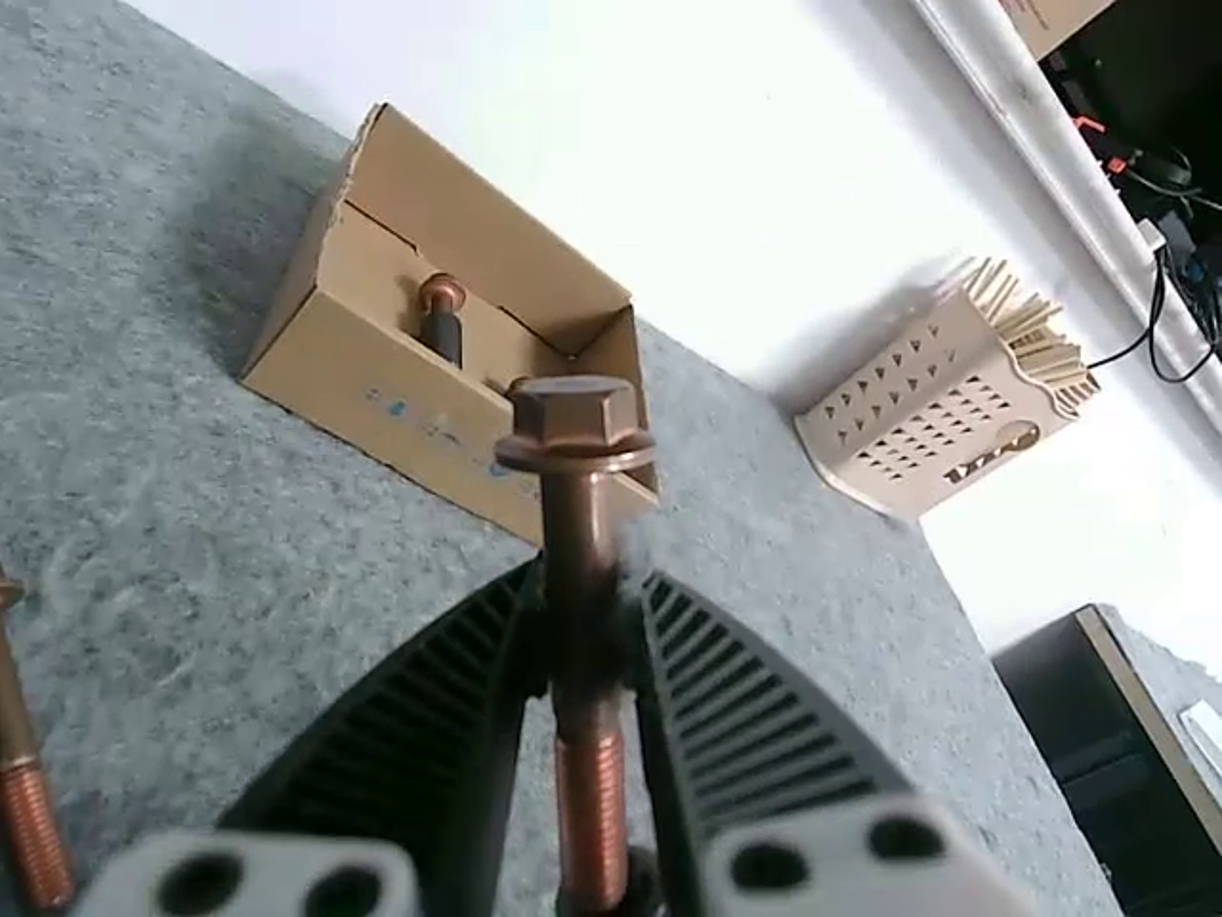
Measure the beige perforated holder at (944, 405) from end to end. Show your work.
Real size ≈ 15.4 cm
Edges: (846, 493), (1013, 354)
Apparent size = sqrt((1013 - 846)^2 + (493 - 354)^2) = 217 px
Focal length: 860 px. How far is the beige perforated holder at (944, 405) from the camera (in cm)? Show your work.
Depth = focal length * real size / apparent size = 860 * 15.4 / 217 = 61.0 cm
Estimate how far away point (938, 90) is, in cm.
49.5
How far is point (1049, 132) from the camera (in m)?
0.51
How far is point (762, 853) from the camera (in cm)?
7.7
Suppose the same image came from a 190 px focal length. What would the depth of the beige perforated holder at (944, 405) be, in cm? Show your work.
Depth = focal length * real size / apparent size = 190 * 15.4 / 217 = 13.5 cm
